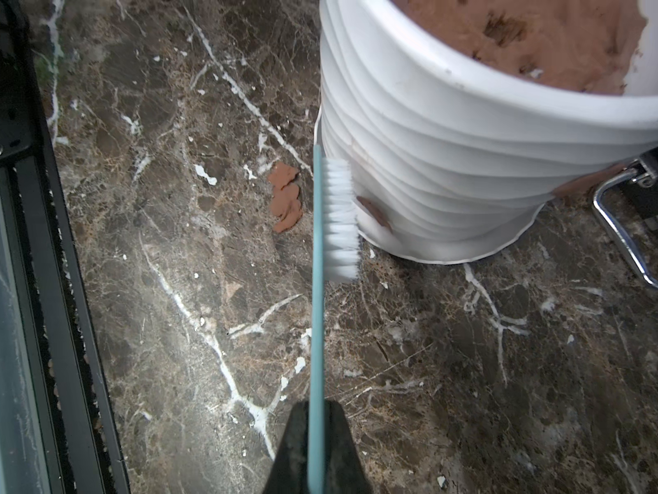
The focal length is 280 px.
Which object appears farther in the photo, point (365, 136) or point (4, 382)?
point (4, 382)

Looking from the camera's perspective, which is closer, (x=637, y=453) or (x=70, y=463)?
(x=70, y=463)

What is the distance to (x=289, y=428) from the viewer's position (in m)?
0.078

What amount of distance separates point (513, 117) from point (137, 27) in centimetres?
40.9

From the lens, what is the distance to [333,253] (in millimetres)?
109

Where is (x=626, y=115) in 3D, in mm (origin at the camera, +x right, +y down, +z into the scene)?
(94, -39, 94)

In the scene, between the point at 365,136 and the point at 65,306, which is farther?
the point at 65,306

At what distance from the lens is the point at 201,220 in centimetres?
26.3

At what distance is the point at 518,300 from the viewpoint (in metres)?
0.256

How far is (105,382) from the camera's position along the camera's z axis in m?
0.226

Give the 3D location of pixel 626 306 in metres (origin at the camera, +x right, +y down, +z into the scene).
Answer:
(0.262, 0.049, 0.259)

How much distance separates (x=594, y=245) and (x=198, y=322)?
370 mm

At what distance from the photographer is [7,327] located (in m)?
0.229

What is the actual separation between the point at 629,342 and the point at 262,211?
34.2cm

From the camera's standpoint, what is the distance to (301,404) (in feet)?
0.288

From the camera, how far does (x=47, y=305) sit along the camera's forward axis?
0.783 ft

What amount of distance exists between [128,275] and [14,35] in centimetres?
31.1
